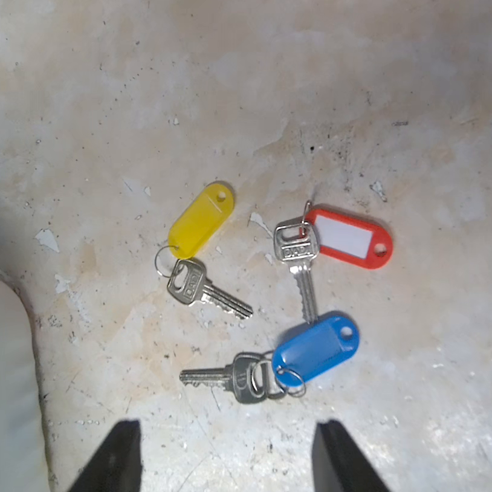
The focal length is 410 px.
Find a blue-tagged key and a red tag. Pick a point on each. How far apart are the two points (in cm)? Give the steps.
Blue-tagged key: at (325, 346), depth ≈ 21.3 cm
Red tag: at (353, 240), depth ≈ 21.4 cm
Gap across the image ≈ 5.4 cm
Depth gap = 21.4 − 21.3 = 0.1 cm
Straight-line distance = √(gap across the image² + depth gap²) = √(5.4² + 0.1²) = 5.4 cm
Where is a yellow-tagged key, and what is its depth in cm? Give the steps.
Pixel: (212, 207)
Edge pixels: (172, 252), (229, 188)
Size in pixels = √((229 − 172)² + (252 − 188)²) = 86 px
Real size ≈ 4.8 cm
Depth = focal length × real size ÷ size in pixels = 410 × 4.8 ÷ 86 = 22.9 cm
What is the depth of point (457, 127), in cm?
20.5
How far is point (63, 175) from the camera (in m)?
0.269
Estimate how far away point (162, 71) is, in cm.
25.2
